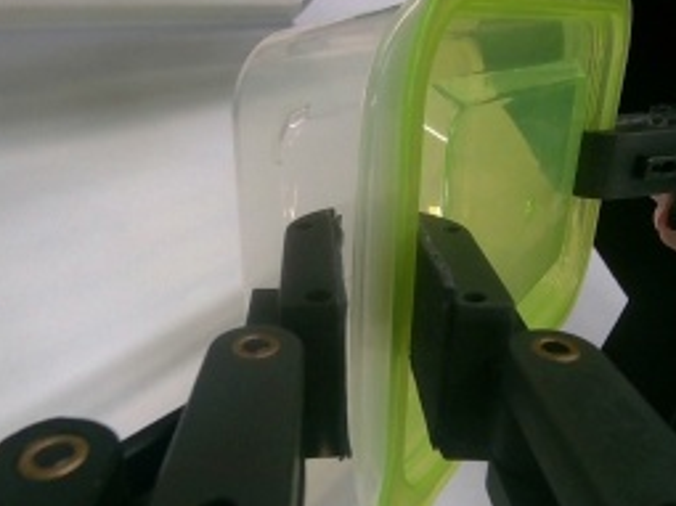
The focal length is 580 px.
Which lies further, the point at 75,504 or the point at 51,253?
the point at 51,253

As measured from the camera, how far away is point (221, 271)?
0.808 ft

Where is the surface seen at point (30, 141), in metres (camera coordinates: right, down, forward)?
(-0.115, -0.041, 0.215)

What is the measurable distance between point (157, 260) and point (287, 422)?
180 mm

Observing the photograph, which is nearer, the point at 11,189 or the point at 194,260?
the point at 11,189

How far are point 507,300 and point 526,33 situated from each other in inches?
4.91

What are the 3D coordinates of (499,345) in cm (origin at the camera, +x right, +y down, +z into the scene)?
(2.3, 1.3, 8.3)

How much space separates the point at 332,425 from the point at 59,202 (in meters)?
0.170

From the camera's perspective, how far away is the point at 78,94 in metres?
0.237

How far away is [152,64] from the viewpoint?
27.1 cm

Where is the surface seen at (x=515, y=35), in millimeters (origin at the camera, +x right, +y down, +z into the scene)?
(54, -66, 178)

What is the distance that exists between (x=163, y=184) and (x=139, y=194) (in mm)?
13

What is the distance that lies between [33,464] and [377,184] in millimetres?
62

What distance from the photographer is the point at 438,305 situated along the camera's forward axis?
0.288 feet

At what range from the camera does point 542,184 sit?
0.672 ft

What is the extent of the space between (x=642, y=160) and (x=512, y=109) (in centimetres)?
5.2

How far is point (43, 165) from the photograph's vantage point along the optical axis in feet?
0.703

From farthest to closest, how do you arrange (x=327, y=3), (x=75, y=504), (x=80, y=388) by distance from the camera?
(x=327, y=3) > (x=80, y=388) > (x=75, y=504)

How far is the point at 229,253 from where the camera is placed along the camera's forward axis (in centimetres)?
25.3

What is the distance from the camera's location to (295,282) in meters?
0.088

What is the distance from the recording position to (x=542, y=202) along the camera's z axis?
0.207 metres

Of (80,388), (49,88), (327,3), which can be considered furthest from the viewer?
(327,3)

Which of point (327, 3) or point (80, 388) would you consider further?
point (327, 3)
